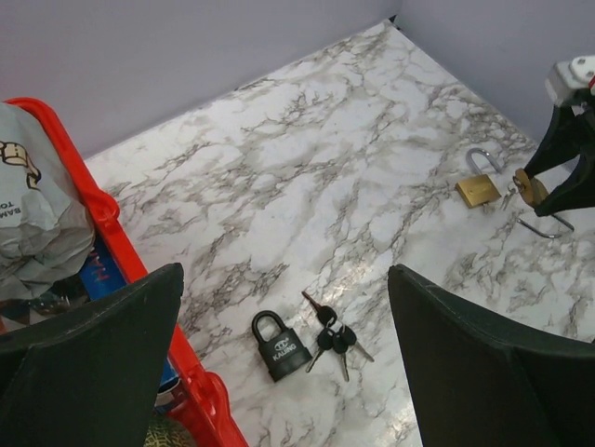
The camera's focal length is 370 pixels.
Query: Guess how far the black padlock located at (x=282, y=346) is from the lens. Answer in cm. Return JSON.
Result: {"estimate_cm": 46.3}
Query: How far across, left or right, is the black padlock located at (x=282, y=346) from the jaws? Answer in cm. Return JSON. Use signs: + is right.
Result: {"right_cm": -1.6}
